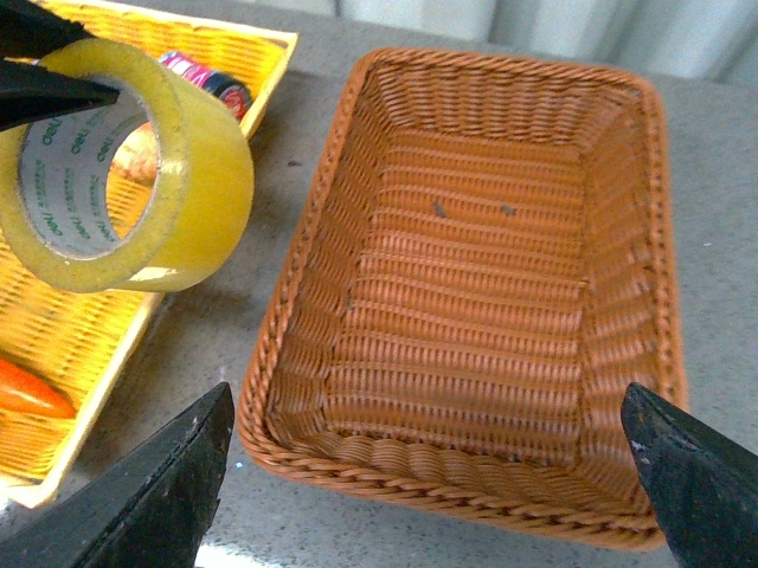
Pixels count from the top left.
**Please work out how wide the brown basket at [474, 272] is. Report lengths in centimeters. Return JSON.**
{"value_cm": 24.3}

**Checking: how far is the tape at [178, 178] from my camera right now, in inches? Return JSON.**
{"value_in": 7.4}

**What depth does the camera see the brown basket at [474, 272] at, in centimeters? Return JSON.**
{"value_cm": 35.4}

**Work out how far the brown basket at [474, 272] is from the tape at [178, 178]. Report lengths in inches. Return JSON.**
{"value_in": 8.9}

